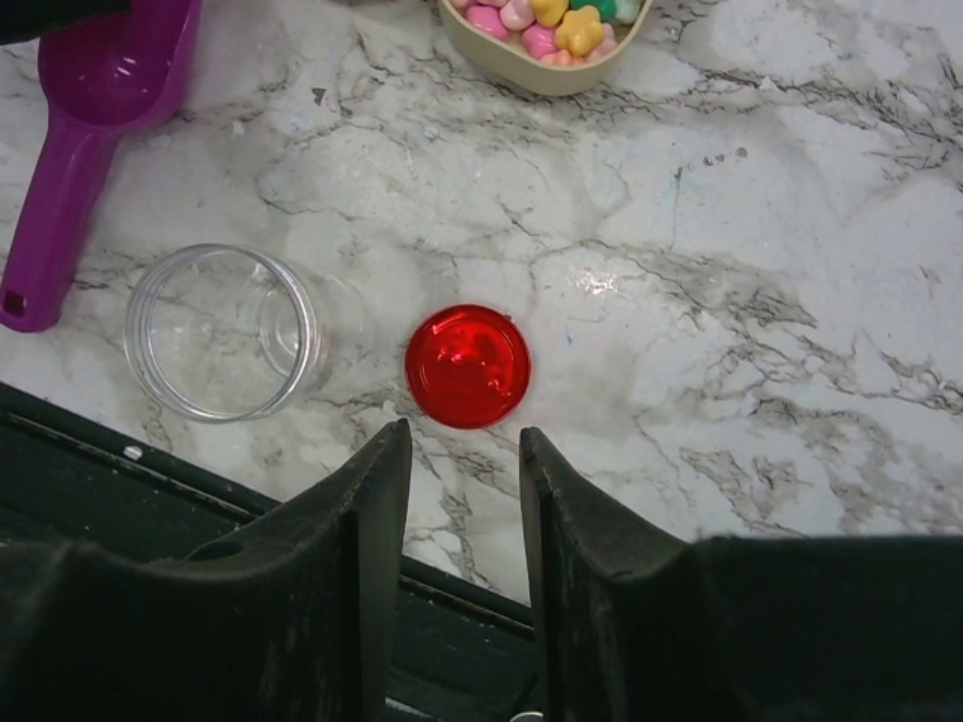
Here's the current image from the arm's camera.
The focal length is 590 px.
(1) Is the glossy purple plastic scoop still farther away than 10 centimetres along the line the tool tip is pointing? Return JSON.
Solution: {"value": true}
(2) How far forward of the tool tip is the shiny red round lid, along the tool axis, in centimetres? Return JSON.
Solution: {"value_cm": 12}
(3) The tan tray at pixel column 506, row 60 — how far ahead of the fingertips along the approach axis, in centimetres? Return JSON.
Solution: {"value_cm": 20}
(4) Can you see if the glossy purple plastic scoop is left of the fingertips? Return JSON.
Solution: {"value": true}
